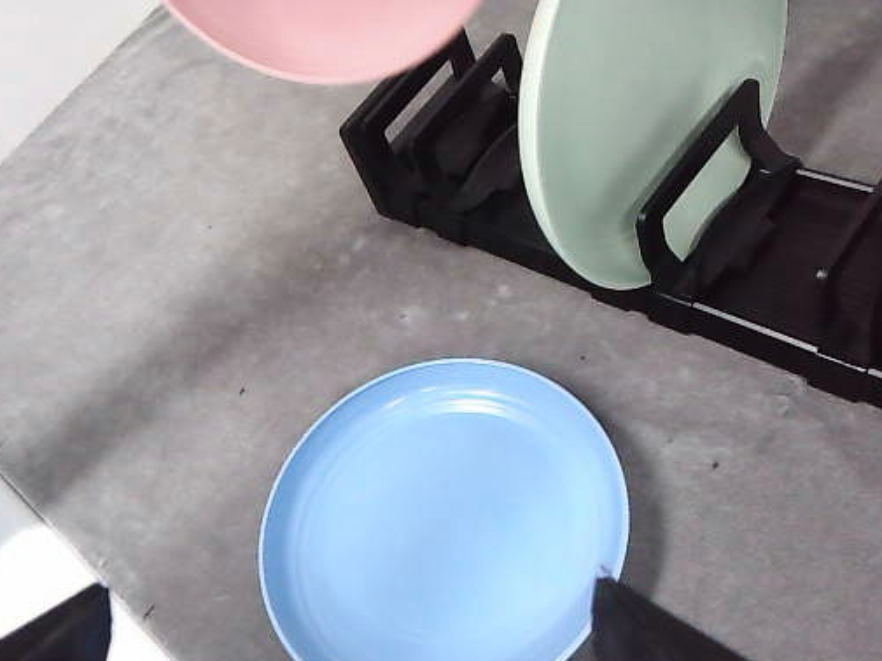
my fingertips and the black rack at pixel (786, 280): how far apart, in inches? Round it.

15 inches.

my fingertips and the blue plate at pixel (445, 525): how far apart, in inches? Round it.

12 inches.

my fingertips and the pale green plate at pixel (627, 77): how far apart, in inches? Round it.

14 inches.

